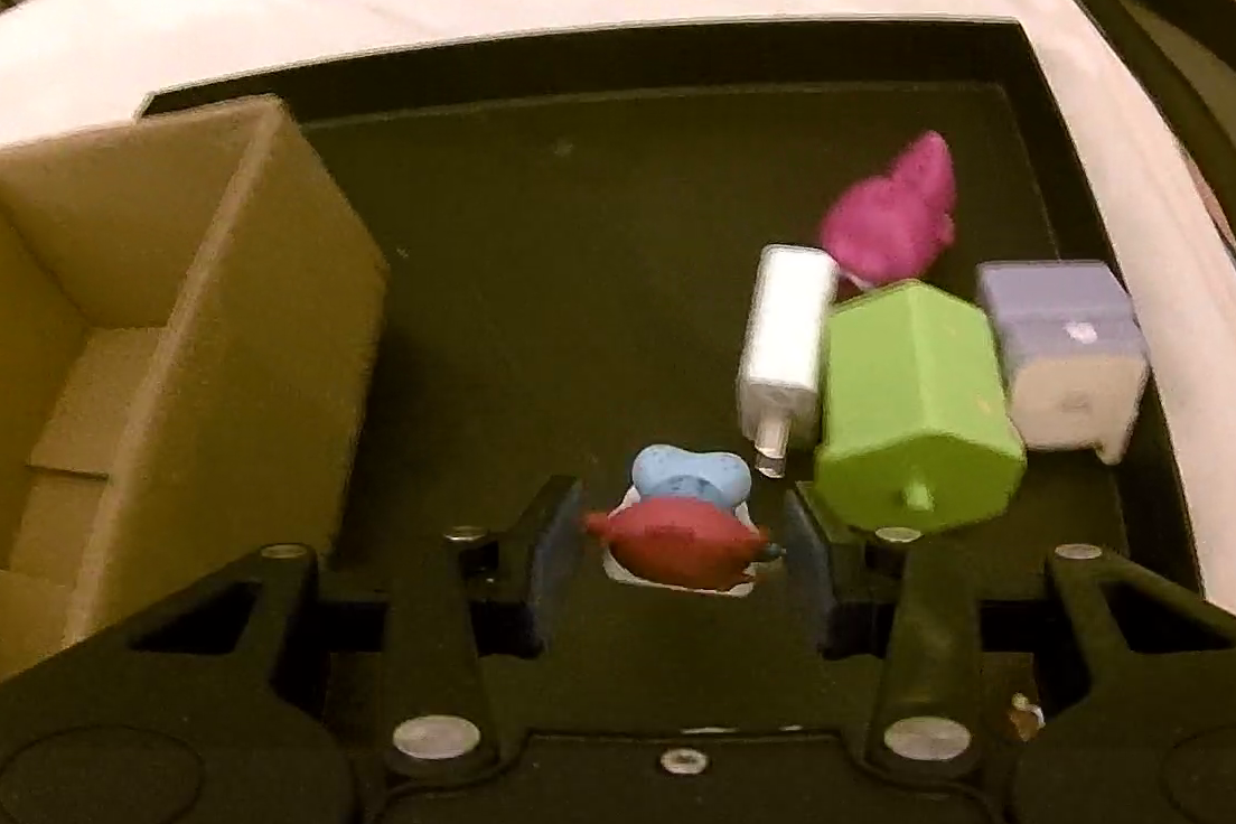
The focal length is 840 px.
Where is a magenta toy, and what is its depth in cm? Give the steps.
Location: (887, 227)
Edges: (871, 177), (933, 262)
Size in pixels = sqrt((933 - 871)**2 + (262 - 177)**2) = 105 px
Real size ~ 3.3 cm
Distance = focal length * real size / size in pixels = 840 * 3.3 / 105 = 26.4 cm
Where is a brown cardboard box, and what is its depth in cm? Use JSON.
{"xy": [110, 373], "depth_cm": 27.1}
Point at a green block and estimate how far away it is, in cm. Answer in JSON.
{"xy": [918, 434], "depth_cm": 19.0}
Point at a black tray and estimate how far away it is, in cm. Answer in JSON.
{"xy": [570, 202], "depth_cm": 31.9}
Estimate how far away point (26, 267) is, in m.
0.254
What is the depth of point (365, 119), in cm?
36.7
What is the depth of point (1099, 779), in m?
0.047
